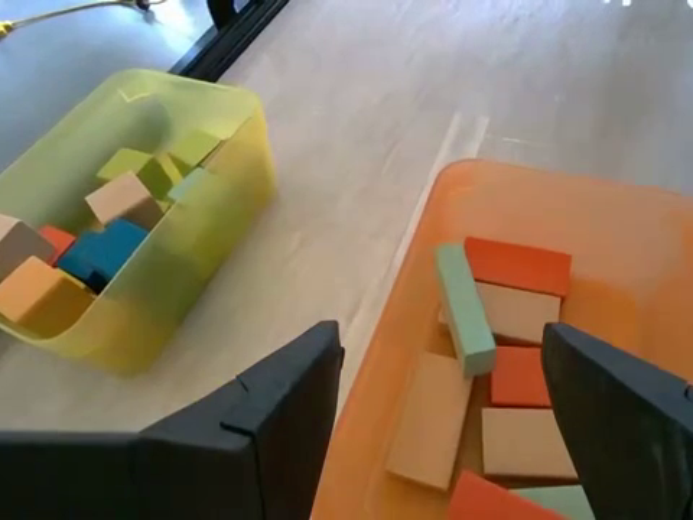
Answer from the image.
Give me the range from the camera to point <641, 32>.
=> ~372 millimetres
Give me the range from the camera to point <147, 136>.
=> ~365 millimetres
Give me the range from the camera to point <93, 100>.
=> ~331 millimetres
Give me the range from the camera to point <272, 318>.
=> ~285 millimetres
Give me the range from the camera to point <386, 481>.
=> ~215 millimetres
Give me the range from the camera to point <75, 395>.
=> ~281 millimetres
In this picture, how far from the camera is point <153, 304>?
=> ~268 millimetres
